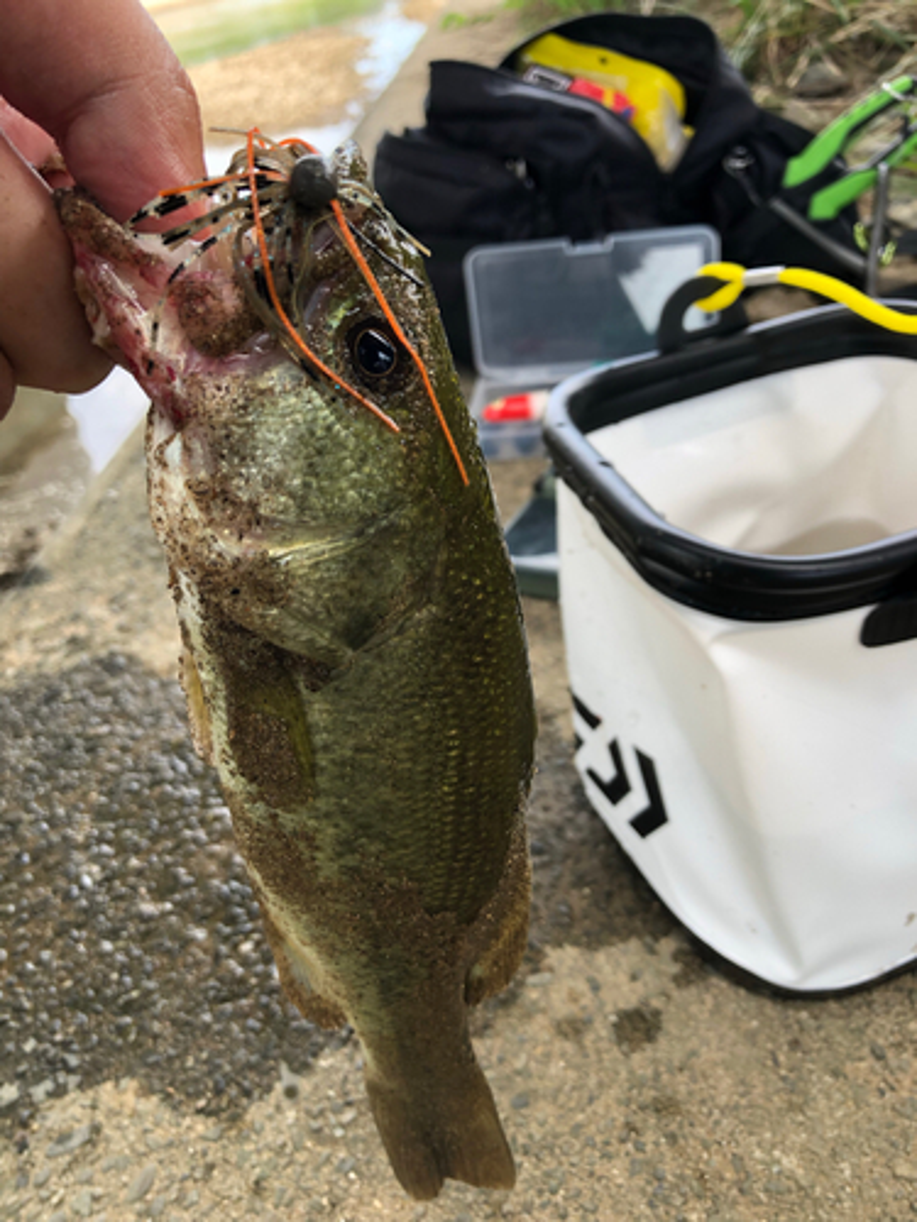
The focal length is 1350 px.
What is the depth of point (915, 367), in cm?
51.7
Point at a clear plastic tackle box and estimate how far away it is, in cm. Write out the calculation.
Pixel: (568, 314)
Edges: (470, 402), (703, 226)
Apparent size = sqrt((703 - 470)**2 + (402 - 226)**2) = 292 px
True size ~ 17.3 cm
Depth = focal length * true size / apparent size = 1350 * 17.3 / 292 = 80.0 cm
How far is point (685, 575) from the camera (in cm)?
41.4
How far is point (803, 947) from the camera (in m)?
0.469
